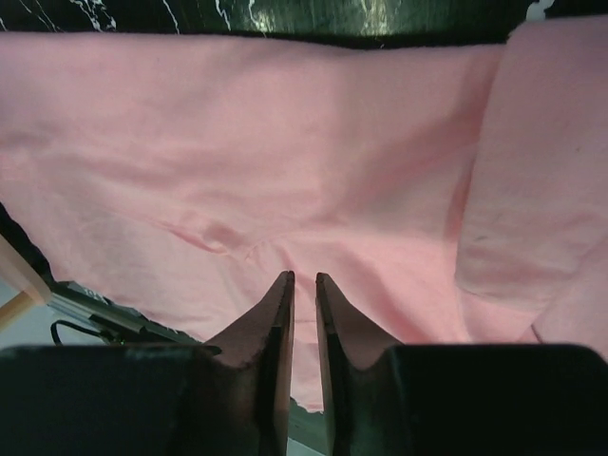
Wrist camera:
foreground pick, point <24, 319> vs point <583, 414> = Point <583, 414>.
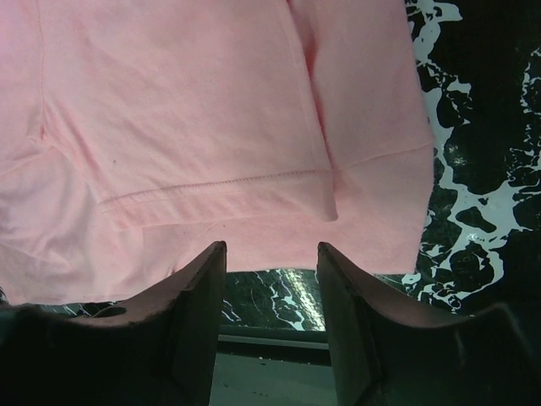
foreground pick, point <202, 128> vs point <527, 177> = Point <527, 177>.
